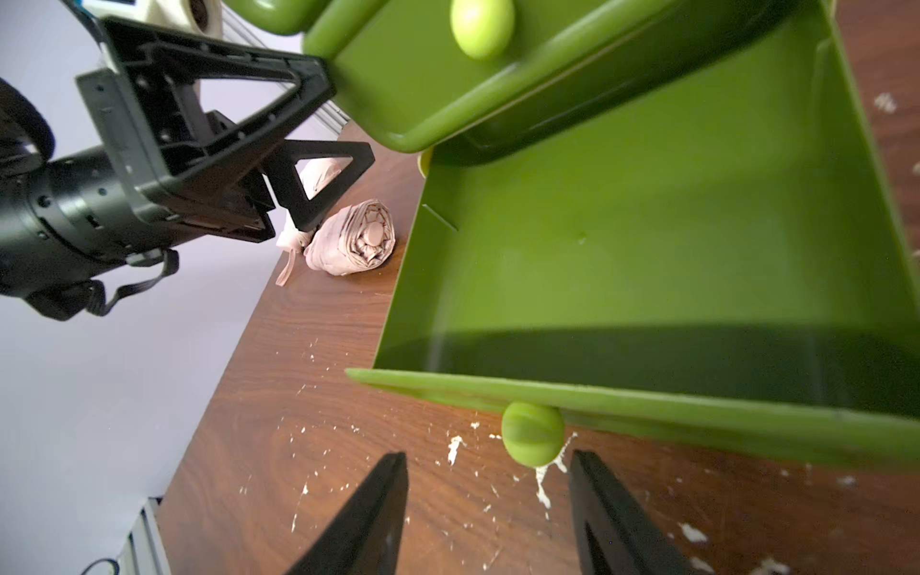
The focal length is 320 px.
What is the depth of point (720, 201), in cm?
13.2
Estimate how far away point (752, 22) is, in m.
0.14
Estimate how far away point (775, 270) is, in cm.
11.3
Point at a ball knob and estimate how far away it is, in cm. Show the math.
Position in the image: (531, 433)
Edges: (501, 431), (564, 440)
Size in pixels = sqrt((564 - 501)^2 + (440 - 431)^2) = 64 px
True size ≈ 2.2 cm
Depth = focal length * true size / size in pixels = 320 * 2.2 / 64 = 11.0 cm
